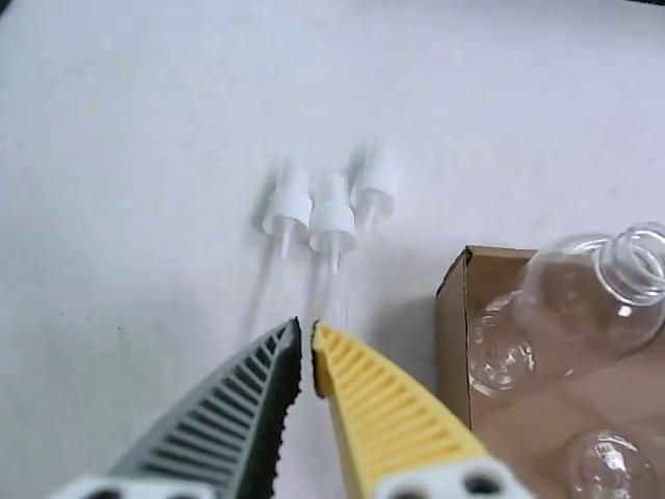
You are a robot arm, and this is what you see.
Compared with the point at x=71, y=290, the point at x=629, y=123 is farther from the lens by 2.8 inches.
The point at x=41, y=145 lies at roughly 10.3 inches from the camera.
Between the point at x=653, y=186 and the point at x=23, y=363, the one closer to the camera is the point at x=23, y=363.
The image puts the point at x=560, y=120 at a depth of 11.5 inches.
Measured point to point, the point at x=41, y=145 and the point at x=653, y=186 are 13.7 inches apart.
